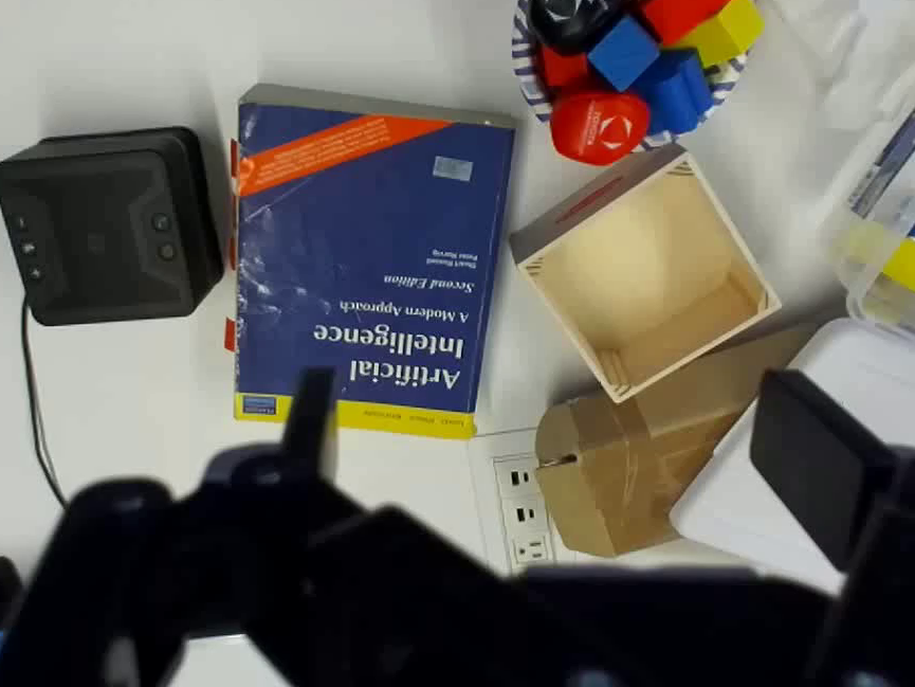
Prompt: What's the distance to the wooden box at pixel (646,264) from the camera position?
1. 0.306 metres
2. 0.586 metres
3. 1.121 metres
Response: 2

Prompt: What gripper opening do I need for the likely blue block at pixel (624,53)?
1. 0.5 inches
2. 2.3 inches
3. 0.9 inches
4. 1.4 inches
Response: 4

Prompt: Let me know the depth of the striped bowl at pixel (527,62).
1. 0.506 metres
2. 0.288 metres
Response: 1

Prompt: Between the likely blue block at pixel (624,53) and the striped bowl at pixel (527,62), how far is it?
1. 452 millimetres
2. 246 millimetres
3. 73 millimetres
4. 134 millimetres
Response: 3

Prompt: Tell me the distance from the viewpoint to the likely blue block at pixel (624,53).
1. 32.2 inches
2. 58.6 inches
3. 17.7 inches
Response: 3

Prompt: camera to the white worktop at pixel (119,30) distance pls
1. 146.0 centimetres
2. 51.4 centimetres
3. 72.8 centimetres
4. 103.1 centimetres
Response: 2

